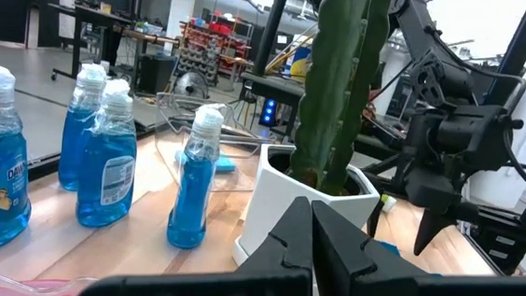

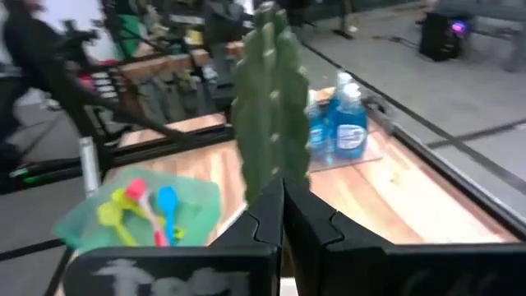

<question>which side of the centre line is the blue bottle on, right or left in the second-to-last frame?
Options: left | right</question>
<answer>left</answer>
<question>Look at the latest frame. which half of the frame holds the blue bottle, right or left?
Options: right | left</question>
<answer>right</answer>
